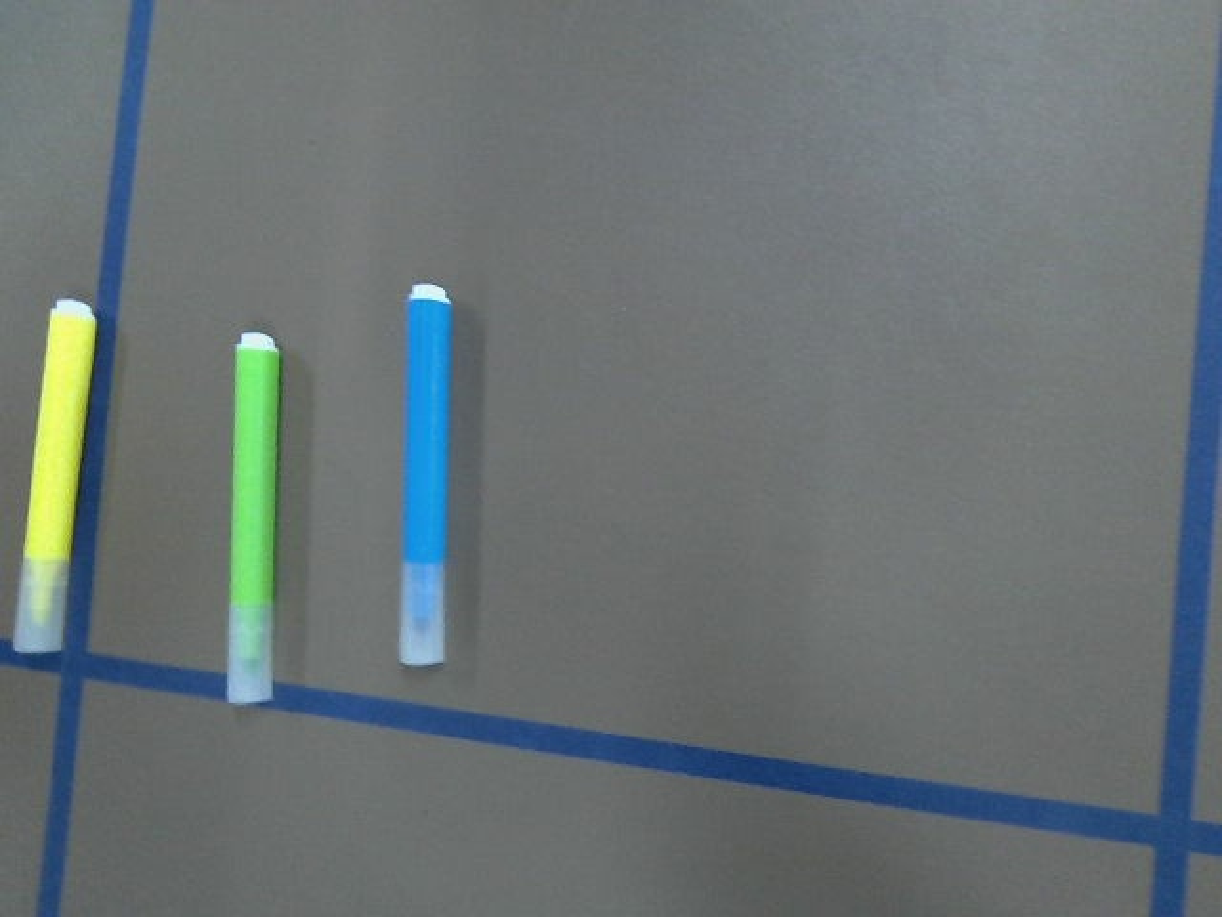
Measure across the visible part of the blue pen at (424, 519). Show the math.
Real size ≈ 13.6 cm
Edges: (421, 664), (429, 284)
Size in the image = √((429 - 421)² + (664 - 284)²) = 380 px
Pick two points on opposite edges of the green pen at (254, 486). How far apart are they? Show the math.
Real size ≈ 13.5 cm
Edges: (249, 702), (258, 333)
Size in the image = √((258 - 249)² + (702 - 333)²) = 369 px
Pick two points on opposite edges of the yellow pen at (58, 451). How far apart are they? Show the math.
Real size ≈ 13.7 cm
Edges: (36, 652), (75, 301)
Size in the image = √((75 - 36)² + (652 - 301)²) = 353 px
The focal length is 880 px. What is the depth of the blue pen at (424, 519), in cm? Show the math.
Depth = focal length · real size / size in the image = 880 · 13.6 / 380 = 31.5 cm
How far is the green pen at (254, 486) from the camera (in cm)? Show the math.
Depth = focal length · real size / size in the image = 880 · 13.5 / 369 = 32.2 cm
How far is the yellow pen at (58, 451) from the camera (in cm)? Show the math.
Depth = focal length · real size / size in the image = 880 · 13.7 / 353 = 34.2 cm
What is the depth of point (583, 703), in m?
0.312
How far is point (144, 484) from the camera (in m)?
0.343
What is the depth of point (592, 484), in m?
0.316
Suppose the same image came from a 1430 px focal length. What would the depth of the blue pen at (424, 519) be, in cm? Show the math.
Depth = focal length · real size / size in the image = 1430 · 13.6 / 380 = 51.2 cm
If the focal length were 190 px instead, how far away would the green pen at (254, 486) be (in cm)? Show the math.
Depth = focal length · real size / size in the image = 190 · 13.5 / 369 = 7.0 cm
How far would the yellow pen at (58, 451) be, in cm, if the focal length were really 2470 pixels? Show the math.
Depth = focal length · real size / size in the image = 2470 · 13.7 / 353 = 95.9 cm
